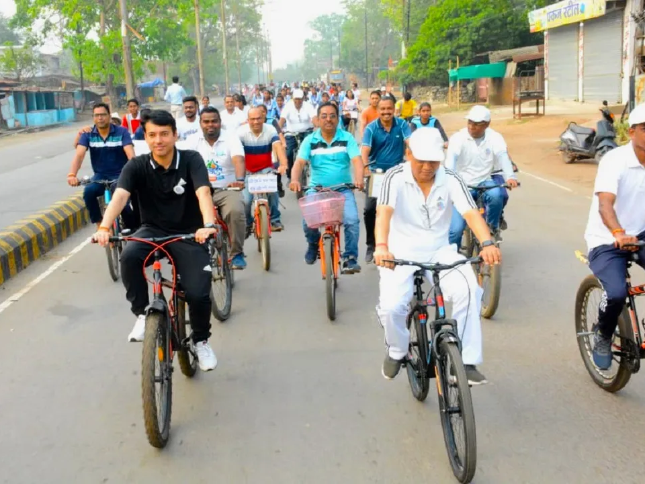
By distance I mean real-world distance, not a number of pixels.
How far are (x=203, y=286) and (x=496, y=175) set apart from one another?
387 centimetres

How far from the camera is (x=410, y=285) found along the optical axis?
4274mm

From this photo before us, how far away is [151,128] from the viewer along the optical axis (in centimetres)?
475

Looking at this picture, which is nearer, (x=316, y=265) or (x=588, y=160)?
(x=316, y=265)

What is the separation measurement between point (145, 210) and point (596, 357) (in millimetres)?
2982

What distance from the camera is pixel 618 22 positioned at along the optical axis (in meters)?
30.3

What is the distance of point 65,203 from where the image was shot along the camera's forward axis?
40.3 ft

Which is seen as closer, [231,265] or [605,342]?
[605,342]

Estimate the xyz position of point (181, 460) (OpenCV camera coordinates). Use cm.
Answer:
(-75, 116, 406)

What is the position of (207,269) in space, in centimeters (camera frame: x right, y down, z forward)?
(-72, 17, 478)

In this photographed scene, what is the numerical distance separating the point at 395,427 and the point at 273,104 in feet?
53.4

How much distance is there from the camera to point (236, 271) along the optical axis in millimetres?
8499

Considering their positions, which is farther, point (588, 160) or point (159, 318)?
point (588, 160)

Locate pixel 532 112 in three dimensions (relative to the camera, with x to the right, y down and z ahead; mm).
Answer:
(8749, -5390, 31883)

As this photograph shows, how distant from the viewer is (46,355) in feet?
19.3

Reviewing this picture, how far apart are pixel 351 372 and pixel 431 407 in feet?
2.59

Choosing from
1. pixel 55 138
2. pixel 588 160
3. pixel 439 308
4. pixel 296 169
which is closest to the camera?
pixel 439 308

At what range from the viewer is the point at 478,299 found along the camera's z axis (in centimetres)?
403

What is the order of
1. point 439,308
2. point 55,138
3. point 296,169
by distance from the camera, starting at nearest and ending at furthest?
point 439,308 < point 296,169 < point 55,138

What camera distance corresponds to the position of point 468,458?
3.52 meters

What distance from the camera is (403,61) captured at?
5072 cm

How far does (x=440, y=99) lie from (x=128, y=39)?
28.7 metres

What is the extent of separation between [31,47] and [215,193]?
54.8 metres
